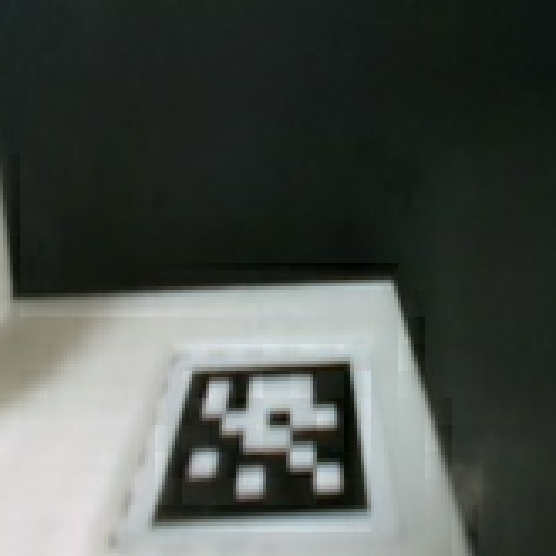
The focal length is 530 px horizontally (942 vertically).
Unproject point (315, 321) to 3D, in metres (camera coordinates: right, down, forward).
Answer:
(0.006, 0.004, 0.088)

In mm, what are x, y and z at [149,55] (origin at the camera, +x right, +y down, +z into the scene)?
(-21, -21, 91)

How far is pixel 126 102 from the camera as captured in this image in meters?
0.093

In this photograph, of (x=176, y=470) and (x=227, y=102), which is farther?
(x=227, y=102)

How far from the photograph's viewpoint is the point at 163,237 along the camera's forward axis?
0.097 meters

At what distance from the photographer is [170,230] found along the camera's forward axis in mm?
97

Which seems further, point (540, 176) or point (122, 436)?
point (540, 176)

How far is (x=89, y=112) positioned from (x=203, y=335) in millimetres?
30

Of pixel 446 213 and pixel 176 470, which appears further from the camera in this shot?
pixel 446 213

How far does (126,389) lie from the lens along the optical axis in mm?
77

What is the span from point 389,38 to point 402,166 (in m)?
0.013

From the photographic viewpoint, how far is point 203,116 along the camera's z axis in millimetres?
93

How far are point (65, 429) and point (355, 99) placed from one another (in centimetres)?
5.4

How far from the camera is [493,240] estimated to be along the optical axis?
0.096 meters

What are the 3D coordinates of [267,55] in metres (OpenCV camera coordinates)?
(-0.002, -0.021, 0.091)

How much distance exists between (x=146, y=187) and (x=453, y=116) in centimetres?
5.4

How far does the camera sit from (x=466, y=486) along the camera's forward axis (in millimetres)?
106

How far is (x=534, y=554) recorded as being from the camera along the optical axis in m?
0.109

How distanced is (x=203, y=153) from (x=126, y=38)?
0.053 feet

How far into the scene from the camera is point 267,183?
0.095 m
